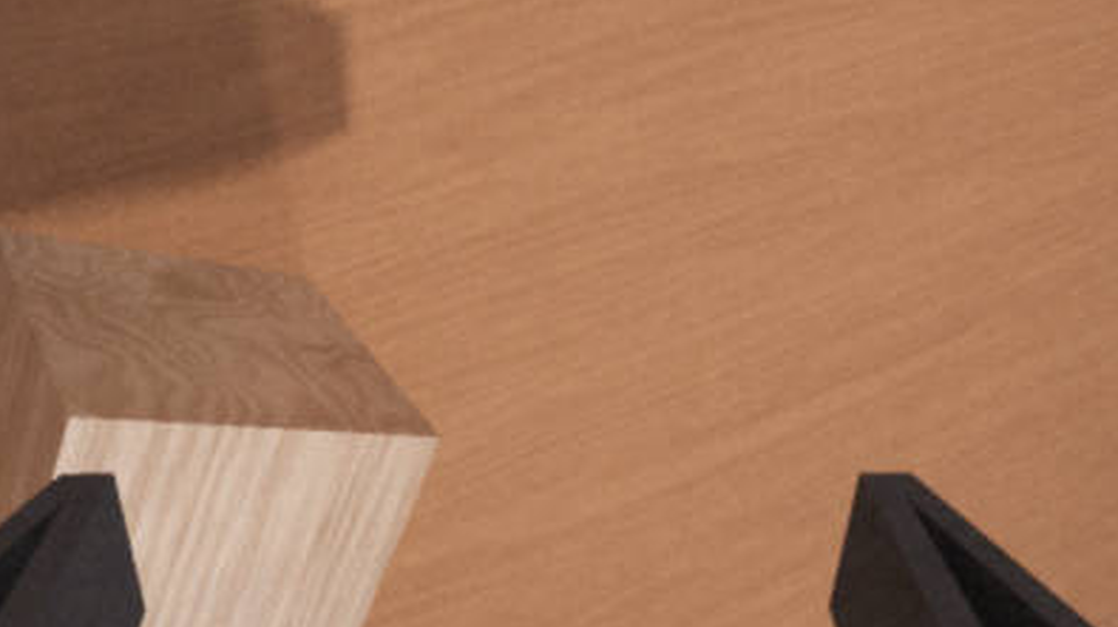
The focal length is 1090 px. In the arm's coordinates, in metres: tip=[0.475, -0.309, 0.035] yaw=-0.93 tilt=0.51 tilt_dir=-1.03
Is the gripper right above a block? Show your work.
Block: at (202, 458)
Where the gripper would land: (156, 119)
Offset right in the image: about -0.012 m (measured parallel to the ground, though from here the point appears right of the landing spot)
Offset up in the image: about -0.023 m
Image right, in the arm's axes = (cos(yaw), sin(yaw)) = (cos(-0.93), sin(-0.93)) = (0.598, -0.802)
Image up, in the arm's axes = (-sin(yaw), cos(yaw)) = (0.802, 0.598)
Move = offset right * image right + offset up * image up = -0.012 * (0.598, -0.802) + (-0.023) * (0.802, 0.598) = (-0.026, -0.004) m
New position = tip + move = (0.475, -0.309) + (-0.026, -0.004) = (0.449, -0.313) m
Distance to move = sqrt((-0.026)^2 + (-0.004)^2) = 0.026 m
Lined up (within 0.02 m)? 0.026 >= 0.02, so no
